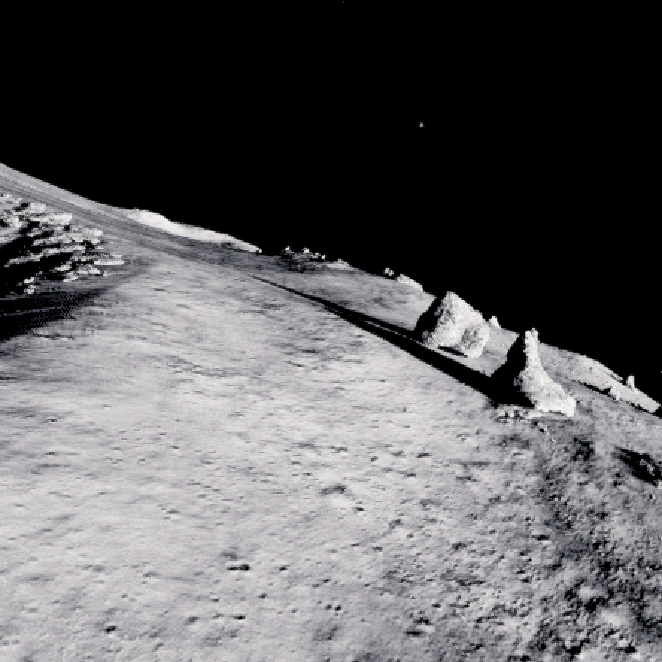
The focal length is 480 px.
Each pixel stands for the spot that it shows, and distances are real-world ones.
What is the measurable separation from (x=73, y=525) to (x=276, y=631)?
20.1 feet

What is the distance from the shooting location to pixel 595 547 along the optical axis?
81.1 ft

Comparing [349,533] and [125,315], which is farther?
[125,315]

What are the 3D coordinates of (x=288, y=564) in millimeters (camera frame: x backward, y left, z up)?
(-15733, 1408, -7639)

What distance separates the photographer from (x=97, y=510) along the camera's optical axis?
1362 cm

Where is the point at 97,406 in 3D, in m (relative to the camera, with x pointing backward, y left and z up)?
(-18.36, 9.09, -2.94)

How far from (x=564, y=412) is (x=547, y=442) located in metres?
6.59

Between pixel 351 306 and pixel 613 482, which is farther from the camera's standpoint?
pixel 351 306

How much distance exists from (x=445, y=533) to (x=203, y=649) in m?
13.4

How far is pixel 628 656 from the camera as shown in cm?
1816

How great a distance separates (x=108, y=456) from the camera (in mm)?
15975

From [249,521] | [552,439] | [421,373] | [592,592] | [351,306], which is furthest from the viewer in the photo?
[351,306]

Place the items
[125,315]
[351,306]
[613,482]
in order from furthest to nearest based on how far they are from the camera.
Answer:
[351,306] > [613,482] > [125,315]

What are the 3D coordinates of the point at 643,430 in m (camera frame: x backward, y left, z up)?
(-46.47, -29.64, -9.45)

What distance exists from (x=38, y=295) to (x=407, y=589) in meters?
26.8

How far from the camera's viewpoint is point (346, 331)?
4561 cm

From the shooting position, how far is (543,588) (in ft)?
67.5

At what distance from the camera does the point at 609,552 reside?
24708 millimetres

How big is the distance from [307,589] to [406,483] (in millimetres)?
10383

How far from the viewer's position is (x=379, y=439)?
27731 millimetres

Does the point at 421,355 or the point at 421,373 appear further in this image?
the point at 421,355

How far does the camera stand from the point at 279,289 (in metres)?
59.2

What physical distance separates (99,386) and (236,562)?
31.7 feet
